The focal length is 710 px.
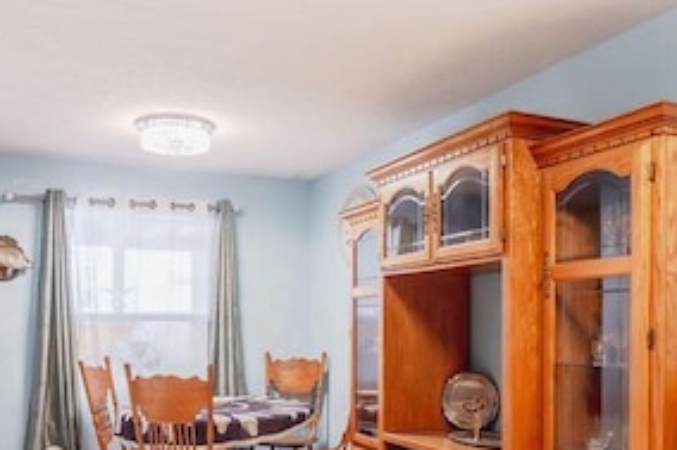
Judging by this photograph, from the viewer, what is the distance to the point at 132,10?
9.07 ft

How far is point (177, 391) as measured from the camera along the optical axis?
3.53 metres

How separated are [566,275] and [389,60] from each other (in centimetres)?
130

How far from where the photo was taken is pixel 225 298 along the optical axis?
5296 mm

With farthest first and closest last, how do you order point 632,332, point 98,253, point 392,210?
point 98,253
point 392,210
point 632,332

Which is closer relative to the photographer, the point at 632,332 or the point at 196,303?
the point at 632,332

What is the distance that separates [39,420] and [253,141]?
7.77 ft

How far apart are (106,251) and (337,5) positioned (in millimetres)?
3018

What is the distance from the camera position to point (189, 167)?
5.40m

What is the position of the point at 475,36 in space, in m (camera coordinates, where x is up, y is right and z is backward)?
(0.75, 0.55, -3.07)

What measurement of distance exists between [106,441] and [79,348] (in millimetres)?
911

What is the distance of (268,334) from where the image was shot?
554cm

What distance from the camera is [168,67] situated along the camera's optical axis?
3.35 meters

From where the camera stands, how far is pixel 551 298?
2675mm

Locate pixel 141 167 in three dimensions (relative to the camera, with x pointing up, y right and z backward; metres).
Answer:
(0.40, -1.48, -5.32)

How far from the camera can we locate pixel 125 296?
5076mm

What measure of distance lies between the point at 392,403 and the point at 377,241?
874mm

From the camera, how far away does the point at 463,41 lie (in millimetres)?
3120

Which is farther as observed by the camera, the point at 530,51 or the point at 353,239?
the point at 353,239

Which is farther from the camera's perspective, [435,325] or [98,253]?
[98,253]

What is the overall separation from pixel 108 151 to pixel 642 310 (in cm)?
374

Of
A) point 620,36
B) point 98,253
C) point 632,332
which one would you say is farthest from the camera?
point 98,253

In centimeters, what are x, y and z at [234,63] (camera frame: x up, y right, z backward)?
(71, -48, -331)
